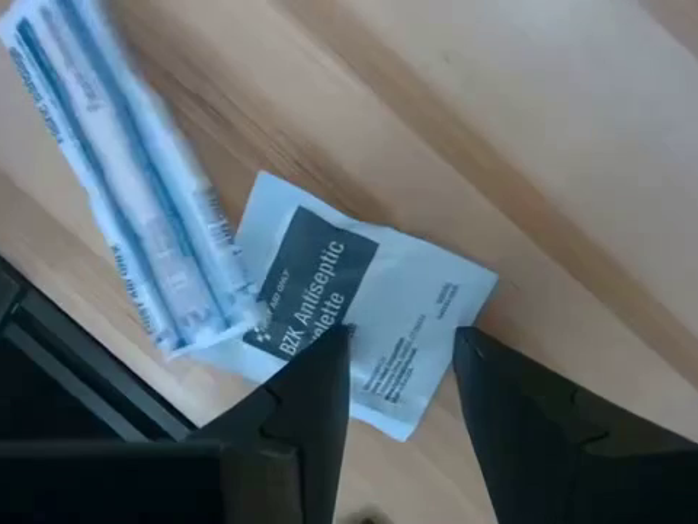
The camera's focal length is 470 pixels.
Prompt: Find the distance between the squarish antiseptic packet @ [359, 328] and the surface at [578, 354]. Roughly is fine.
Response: around 5 cm

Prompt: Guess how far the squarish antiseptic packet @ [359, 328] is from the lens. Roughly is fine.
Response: around 11 cm

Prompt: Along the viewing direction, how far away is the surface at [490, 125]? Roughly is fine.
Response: around 9 cm

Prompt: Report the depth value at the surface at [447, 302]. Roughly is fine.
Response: around 10 cm

